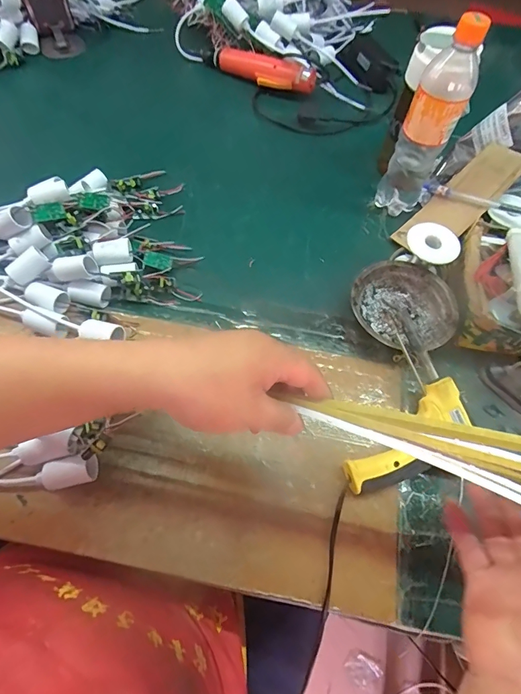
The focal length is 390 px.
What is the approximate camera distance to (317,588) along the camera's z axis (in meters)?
0.352

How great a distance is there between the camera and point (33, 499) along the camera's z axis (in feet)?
1.232

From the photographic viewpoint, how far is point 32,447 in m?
0.366

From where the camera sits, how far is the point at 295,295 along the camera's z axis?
51.3 centimetres

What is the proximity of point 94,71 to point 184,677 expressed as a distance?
0.982m

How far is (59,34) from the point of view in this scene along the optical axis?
75.6 centimetres

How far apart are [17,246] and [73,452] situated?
0.901ft

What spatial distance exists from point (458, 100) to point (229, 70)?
0.453 metres

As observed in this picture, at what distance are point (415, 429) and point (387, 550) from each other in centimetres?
16.7

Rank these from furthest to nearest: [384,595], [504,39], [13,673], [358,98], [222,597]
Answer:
[504,39], [358,98], [222,597], [384,595], [13,673]

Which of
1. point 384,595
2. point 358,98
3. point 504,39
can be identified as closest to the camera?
point 384,595

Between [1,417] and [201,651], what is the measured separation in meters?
0.279

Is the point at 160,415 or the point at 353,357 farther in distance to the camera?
the point at 353,357

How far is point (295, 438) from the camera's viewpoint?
442 mm

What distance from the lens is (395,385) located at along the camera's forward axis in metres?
0.459

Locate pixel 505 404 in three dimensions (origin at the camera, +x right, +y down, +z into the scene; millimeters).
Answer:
(289, 68, 454)

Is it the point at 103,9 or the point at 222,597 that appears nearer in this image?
the point at 222,597

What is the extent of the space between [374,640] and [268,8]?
1364mm

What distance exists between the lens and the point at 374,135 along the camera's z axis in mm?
657

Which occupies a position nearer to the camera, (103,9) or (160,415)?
(160,415)

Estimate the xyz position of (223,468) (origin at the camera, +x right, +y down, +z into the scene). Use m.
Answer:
(-0.039, 0.126, 0.401)

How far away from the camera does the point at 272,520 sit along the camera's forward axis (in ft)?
1.219

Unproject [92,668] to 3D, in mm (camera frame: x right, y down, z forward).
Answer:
(-115, 221, 264)
